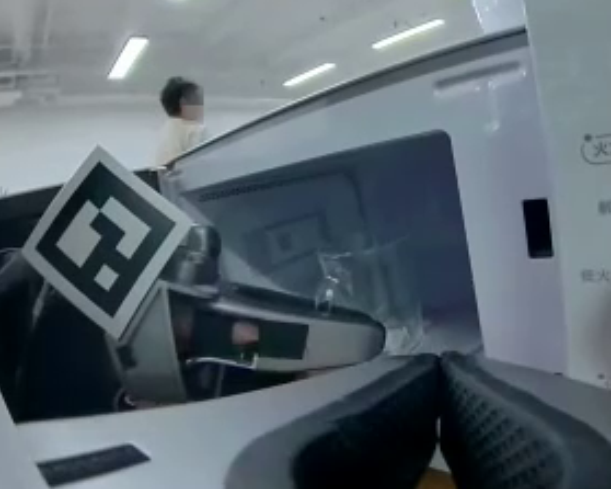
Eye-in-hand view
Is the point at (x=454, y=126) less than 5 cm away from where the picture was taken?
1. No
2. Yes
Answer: 1. No
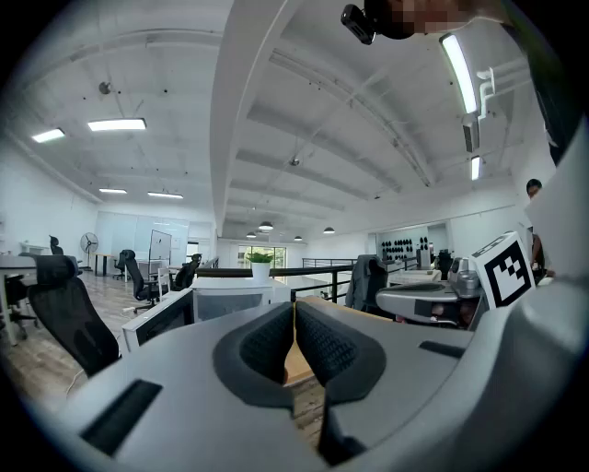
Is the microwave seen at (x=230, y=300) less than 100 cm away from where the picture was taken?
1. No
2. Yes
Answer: 2. Yes
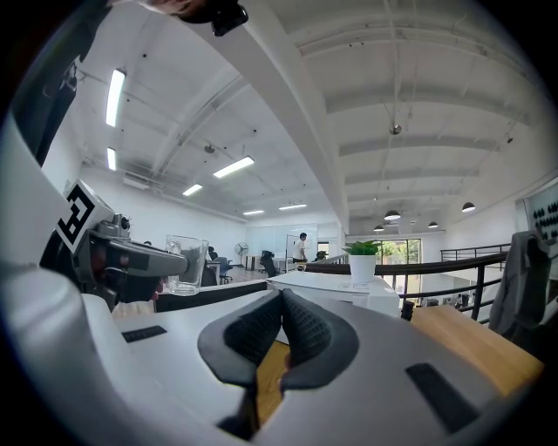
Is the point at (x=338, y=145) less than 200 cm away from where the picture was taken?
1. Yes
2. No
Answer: 2. No
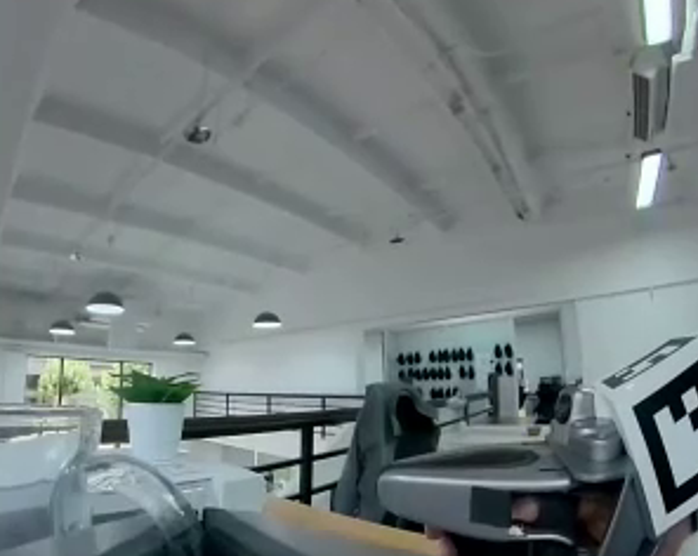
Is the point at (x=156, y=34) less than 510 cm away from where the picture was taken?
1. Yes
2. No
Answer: 1. Yes
